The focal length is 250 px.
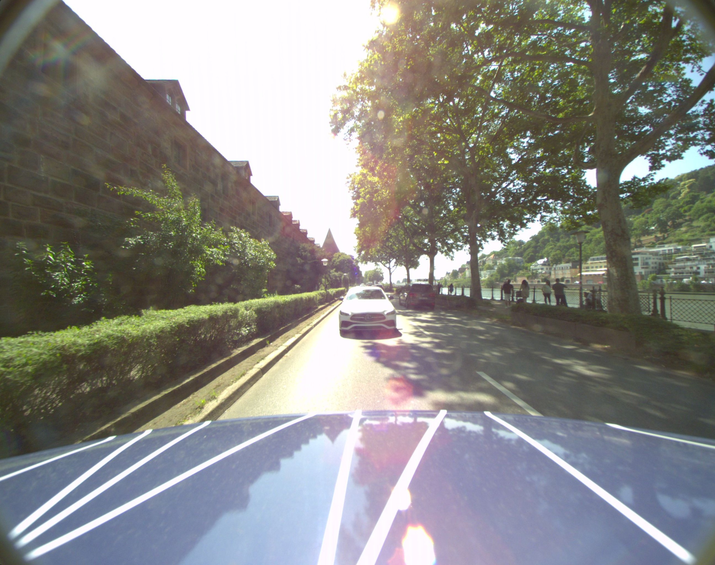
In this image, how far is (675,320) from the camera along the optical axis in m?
8.11

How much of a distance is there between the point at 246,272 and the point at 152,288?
15.9 ft

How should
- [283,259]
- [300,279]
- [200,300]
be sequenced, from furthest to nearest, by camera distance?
[300,279] > [283,259] > [200,300]

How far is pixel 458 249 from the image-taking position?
43364 mm

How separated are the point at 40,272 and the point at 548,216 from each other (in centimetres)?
2662

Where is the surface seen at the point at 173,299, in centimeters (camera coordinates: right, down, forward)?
(-619, 46, 837)

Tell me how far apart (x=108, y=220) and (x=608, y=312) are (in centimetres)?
1611

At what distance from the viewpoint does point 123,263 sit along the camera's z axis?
8.43 m

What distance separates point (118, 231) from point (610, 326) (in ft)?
43.0

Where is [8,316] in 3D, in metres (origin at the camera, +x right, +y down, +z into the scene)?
(-6.80, 0.61, 4.87)

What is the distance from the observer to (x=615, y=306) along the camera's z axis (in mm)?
7735

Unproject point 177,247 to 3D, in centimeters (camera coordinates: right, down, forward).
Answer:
(-583, -121, 806)

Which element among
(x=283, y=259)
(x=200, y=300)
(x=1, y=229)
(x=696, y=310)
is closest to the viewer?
(x=1, y=229)

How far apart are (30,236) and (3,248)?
55 cm

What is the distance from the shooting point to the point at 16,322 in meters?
5.10

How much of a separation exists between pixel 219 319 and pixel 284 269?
23.3 m

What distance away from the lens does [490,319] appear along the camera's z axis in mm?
11657

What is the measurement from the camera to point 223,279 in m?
13.0

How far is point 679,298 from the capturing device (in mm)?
7922

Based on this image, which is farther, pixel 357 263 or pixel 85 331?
pixel 357 263

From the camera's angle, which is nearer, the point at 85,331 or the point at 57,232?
the point at 85,331

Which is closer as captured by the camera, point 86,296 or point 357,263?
point 86,296

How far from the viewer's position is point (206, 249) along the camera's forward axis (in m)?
8.75
